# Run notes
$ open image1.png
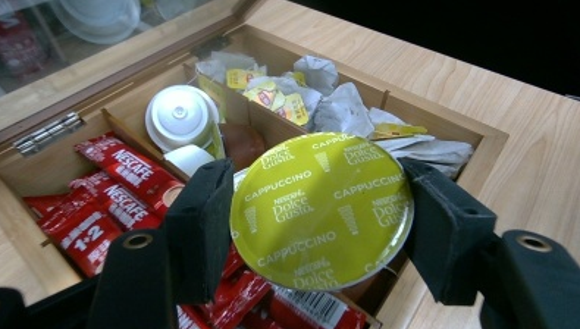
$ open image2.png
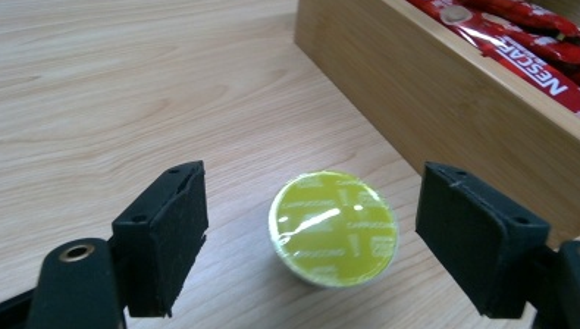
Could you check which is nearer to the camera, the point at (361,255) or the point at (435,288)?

the point at (361,255)

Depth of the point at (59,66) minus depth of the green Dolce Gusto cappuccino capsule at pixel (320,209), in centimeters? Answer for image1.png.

10.4 cm

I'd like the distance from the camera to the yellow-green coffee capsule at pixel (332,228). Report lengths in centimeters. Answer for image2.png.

12.8 cm

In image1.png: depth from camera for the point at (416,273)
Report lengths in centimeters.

14.2 cm

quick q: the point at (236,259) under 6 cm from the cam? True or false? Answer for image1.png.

false

